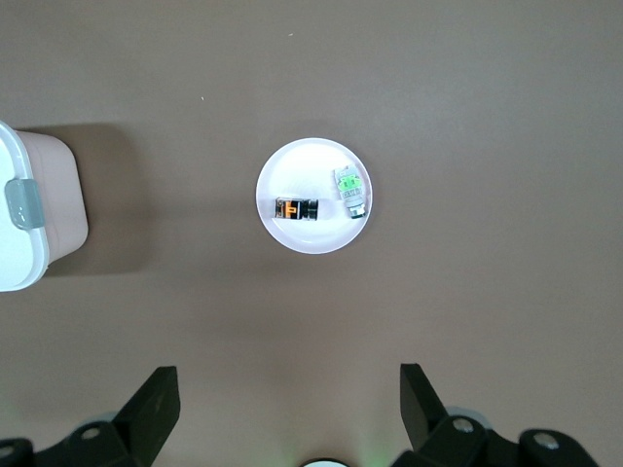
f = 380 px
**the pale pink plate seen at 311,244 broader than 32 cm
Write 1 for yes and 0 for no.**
0

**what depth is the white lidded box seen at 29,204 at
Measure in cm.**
About 48.5 cm

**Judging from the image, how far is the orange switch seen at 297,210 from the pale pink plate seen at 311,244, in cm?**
About 7.0 cm

